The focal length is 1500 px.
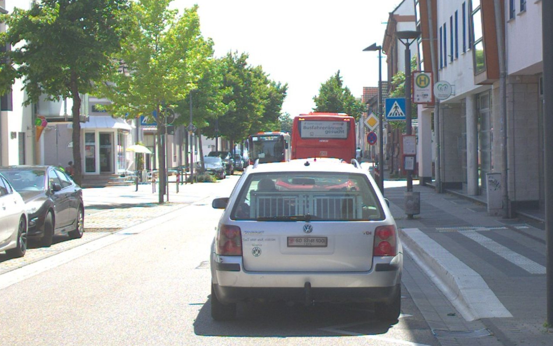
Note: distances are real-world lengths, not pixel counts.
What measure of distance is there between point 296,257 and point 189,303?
10.5 ft

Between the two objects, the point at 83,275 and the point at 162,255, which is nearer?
the point at 83,275

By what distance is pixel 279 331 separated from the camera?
42.6ft

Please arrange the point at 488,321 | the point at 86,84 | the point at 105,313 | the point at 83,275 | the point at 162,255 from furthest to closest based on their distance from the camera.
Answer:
the point at 86,84
the point at 162,255
the point at 83,275
the point at 105,313
the point at 488,321

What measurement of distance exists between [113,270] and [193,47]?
30.3 meters

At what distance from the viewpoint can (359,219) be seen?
512 inches

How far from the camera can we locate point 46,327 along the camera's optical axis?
13672mm

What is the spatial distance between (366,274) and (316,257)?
1.46ft

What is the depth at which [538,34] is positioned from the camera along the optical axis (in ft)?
99.6

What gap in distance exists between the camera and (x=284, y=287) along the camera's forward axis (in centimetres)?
1251

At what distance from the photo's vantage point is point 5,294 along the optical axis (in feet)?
58.2

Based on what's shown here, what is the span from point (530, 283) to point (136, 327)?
16.0 feet

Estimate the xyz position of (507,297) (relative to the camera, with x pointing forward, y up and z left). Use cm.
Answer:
(1526, -126, -237)

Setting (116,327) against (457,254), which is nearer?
(116,327)

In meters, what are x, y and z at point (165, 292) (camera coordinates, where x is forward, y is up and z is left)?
(16.74, -1.33, 1.24)

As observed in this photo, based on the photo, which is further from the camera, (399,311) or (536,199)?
(536,199)

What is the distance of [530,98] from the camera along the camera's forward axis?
1303 inches

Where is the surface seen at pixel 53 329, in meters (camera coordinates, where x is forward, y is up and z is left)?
(13.45, -1.39, 1.99)

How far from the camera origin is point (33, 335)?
13.1 meters

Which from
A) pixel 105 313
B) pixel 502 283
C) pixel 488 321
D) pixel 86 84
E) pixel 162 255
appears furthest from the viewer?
pixel 86 84

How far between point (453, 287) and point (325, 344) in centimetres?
566

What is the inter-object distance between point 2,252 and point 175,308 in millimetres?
7213

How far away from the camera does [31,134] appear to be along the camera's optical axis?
50.0m
